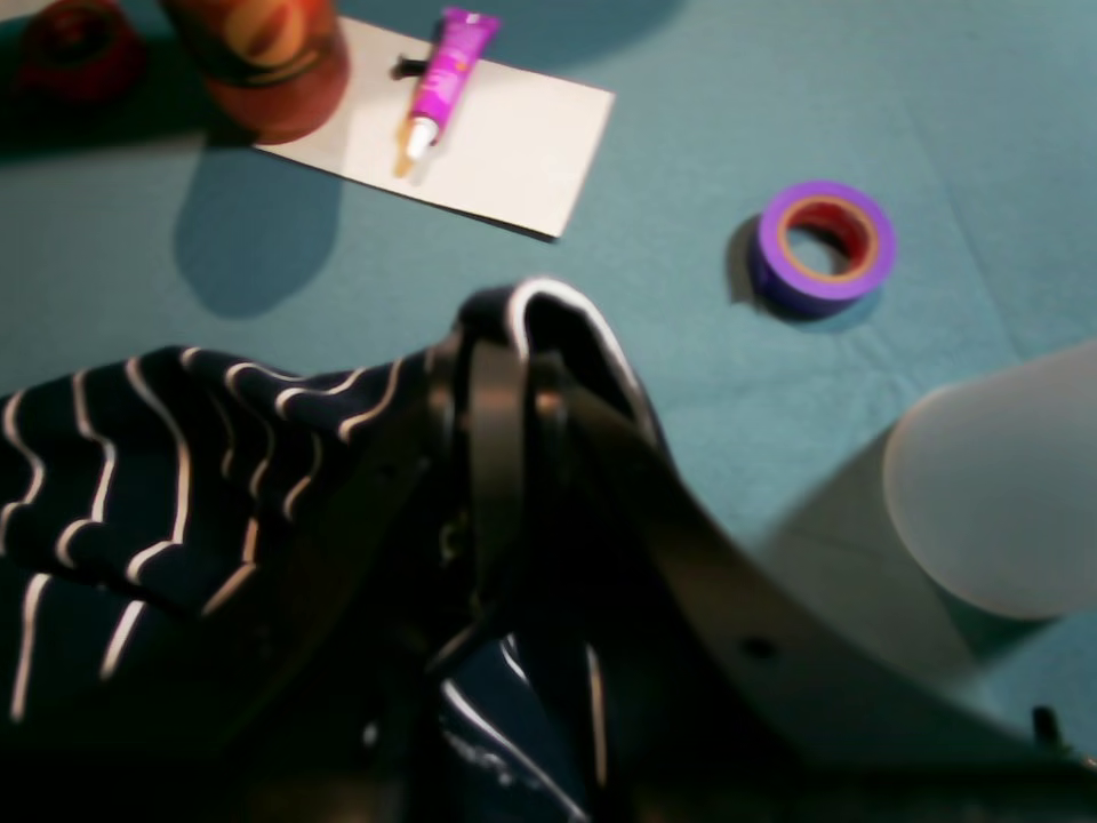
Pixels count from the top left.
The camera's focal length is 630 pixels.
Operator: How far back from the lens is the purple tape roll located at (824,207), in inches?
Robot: Roughly 9.3 inches.
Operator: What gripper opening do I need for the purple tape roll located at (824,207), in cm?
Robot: Roughly 4.9 centimeters.
